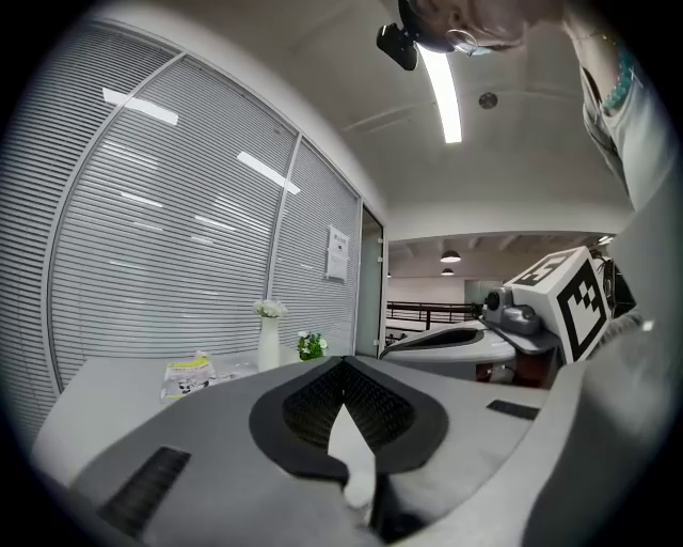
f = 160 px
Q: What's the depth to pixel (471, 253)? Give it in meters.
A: 3.78 m
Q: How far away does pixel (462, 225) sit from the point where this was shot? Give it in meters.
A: 2.15 m
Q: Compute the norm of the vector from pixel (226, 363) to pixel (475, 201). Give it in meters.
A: 3.47 m
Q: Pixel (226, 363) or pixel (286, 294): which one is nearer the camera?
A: Pixel (226, 363)
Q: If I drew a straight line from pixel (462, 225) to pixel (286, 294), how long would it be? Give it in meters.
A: 2.70 m
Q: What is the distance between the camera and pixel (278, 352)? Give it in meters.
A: 0.62 m
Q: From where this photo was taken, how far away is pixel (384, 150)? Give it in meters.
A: 2.40 m
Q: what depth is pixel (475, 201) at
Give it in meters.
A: 2.05 m
